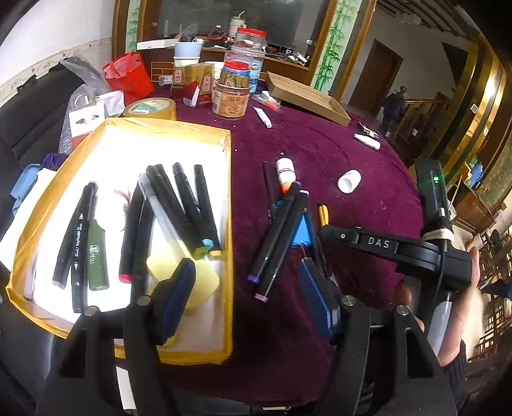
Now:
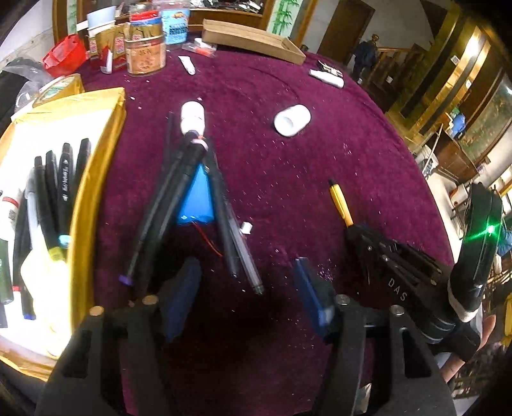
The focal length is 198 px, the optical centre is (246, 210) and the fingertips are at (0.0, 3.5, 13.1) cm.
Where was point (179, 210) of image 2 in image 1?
[294, 236]
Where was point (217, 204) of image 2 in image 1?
[313, 236]
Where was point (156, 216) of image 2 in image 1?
[280, 237]
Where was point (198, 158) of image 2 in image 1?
[304, 202]
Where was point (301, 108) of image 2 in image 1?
[355, 172]
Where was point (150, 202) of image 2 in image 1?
[272, 227]
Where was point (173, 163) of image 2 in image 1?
[288, 202]
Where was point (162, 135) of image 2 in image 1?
[262, 178]
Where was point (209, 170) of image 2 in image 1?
[305, 211]
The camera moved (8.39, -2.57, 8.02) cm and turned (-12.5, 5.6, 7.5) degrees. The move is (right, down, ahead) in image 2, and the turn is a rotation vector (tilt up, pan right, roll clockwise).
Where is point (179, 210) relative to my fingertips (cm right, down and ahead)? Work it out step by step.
Same point in image 1: (294, 236)
Lens distortion: small
Without the rotation = (294, 236) rotated by (12.5, -5.6, -7.5) degrees = (274, 188)
Parallax in x = 274 - 179 = 95 px
Pixels from centre = 274 - 246 = 28 px
Depth = (focal length * move right - pixels from centre * move ahead) / parallax = (198 * 8.39 - 28 * 8.02) / 95 = (1661.22 - 224.56) / 95 = 1436.66 / 95 = 15.1 cm
Right of the camera ≈ -5.4 cm
Down from the camera ≈ 0.0 cm
From the fingertips = (right, down, depth) - fingertips = (-5.4, 0.0, 15.1) - (0.0, 3.5, 13.1) = (-5.4, -3.5, 2.0) cm
Between the fingers? no
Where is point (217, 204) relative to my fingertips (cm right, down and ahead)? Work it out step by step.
Same point in image 1: (313, 236)
Lens distortion: small
Without the rotation = (313, 236) rotated by (12.5, -5.6, -7.5) degrees = (292, 185)
Parallax in x = 292 - 217 = 75 px
Pixels from centre = 292 - 246 = 46 px
Depth = (focal length * move right - pixels from centre * move ahead) / parallax = (198 * 8.39 - 46 * 8.02) / 75 = (1661.22 - 368.92) / 75 = 1292.3 / 75 = 17.2 cm
Right of the camera = (x - centre x) * depth / focal length = (217 - 246) * 17.2 / 198 = -2.5 cm
Down from the camera = (y - centre y) * depth / focal length = (204 - 210) * 17.2 / 198 = -0.5 cm
From the fingertips = (right, down, depth) - fingertips = (-2.5, -0.5, 17.2) - (0.0, 3.5, 13.1) = (-2.5, -4.0, 4.1) cm
Between the fingers? no
